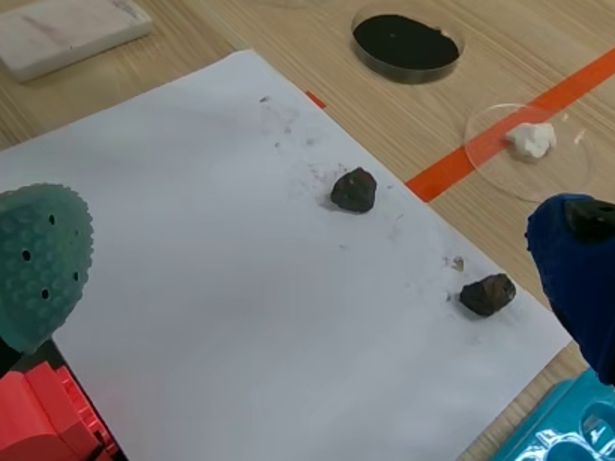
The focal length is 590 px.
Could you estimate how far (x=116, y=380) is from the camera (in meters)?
0.293

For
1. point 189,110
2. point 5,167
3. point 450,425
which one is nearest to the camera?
point 450,425

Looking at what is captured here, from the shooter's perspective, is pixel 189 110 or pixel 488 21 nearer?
pixel 189 110

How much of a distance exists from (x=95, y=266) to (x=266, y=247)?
3.60 inches

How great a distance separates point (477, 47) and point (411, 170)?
0.503 feet

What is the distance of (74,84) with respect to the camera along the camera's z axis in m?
0.409

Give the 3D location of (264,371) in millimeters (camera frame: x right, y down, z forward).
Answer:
(-21, 69, 297)

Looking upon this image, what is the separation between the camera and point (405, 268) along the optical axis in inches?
13.20

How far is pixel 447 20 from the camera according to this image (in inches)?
18.91

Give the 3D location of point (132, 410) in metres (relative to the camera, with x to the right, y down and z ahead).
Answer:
(-0.080, 0.083, 0.285)

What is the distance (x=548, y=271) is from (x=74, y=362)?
0.827 ft

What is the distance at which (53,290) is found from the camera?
10.7cm

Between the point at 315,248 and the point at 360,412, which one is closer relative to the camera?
the point at 360,412

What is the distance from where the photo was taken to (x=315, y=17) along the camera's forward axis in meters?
0.469

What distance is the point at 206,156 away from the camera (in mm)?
377

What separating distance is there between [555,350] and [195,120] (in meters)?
0.264

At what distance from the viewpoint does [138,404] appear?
0.938 feet

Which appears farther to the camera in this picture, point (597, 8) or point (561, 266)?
point (597, 8)

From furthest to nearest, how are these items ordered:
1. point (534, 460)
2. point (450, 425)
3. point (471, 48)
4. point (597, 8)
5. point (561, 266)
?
1. point (597, 8)
2. point (471, 48)
3. point (450, 425)
4. point (534, 460)
5. point (561, 266)

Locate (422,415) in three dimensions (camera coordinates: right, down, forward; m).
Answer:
(0.056, 0.090, 0.287)

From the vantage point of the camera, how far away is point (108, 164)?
36.9 cm

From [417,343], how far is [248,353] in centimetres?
8.8

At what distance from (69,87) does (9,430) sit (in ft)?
0.786
